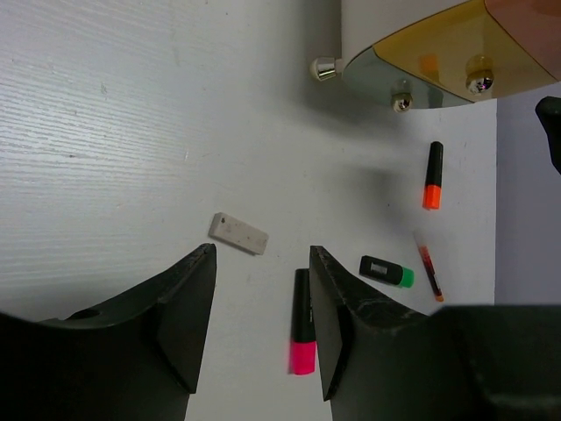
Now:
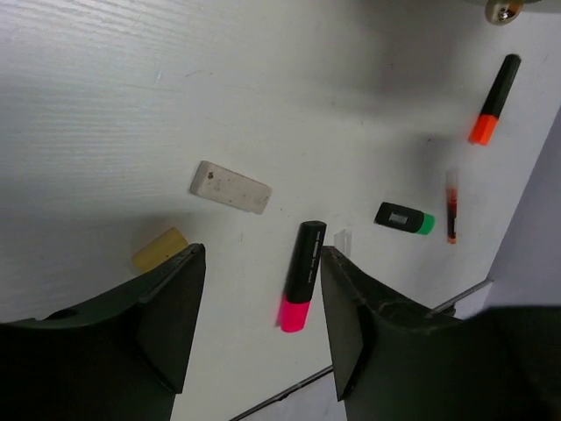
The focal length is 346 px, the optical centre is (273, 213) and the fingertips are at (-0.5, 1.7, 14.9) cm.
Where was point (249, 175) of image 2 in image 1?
[250, 223]
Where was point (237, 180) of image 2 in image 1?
[242, 225]
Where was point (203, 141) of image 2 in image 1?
[216, 200]
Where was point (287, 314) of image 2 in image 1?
[297, 356]
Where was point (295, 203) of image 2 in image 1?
[289, 252]
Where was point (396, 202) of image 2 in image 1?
[374, 255]
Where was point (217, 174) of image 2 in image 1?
[228, 220]
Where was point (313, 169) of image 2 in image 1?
[298, 224]
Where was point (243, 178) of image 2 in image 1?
[246, 224]
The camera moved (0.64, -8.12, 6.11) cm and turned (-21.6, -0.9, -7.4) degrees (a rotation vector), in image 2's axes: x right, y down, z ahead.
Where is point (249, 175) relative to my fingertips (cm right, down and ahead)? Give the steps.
Same point in image 1: (250, 223)
Lens distortion: small
Without the rotation = (250, 223) rotated by (21.6, 0.9, 7.4) degrees = (262, 85)
Parallax in y = 85 - 175 = -90 px
Pixels from centre = 85 - 213 = -128 px
Depth = (focal length · move down - pixels from centre · move ahead) / parallax = (346 · (-8.12) - (-128) · 6.11) / (-90) = (-2809.52 - (-782.08)) / (-90) = -2027.44 / (-90) = 22.5 cm
Right of the camera = (x - centre x) · depth / focal length = (249 - 273) · 22.5 / 346 = -1.6 cm
Down from the camera = (y - centre y) · depth / focal length = (175 - 213) · 22.5 / 346 = -2.5 cm
From the fingertips = (right, down, depth) - fingertips = (-1.6, -2.5, 22.5) - (-0.5, 1.7, 14.9) = (-1.1, -4.2, 7.6) cm
Between the fingers? no
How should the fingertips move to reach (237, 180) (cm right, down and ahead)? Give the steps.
Same point in image 1: (242, 225)
Lens distortion: small
Without the rotation = (242, 225) rotated by (21.6, 0.9, 7.4) degrees = (253, 86)
Parallax in y = 86 - 180 = -94 px
Pixels from centre = 86 - 213 = -127 px
Depth = (focal length · move down - pixels from centre · move ahead) / parallax = (346 · (-8.12) - (-127) · 6.11) / (-94) = (-2809.52 - (-775.97)) / (-94) = -2033.55 / (-94) = 21.6 cm
Right of the camera = (x - centre x) · depth / focal length = (237 - 273) · 21.6 / 346 = -2.2 cm
Down from the camera = (y - centre y) · depth / focal length = (180 - 213) · 21.6 / 346 = -2.1 cm
From the fingertips = (right, down, depth) - fingertips = (-2.2, -2.1, 21.6) - (-0.5, 1.7, 14.9) = (-1.7, -3.8, 6.7) cm
Between the fingers? no
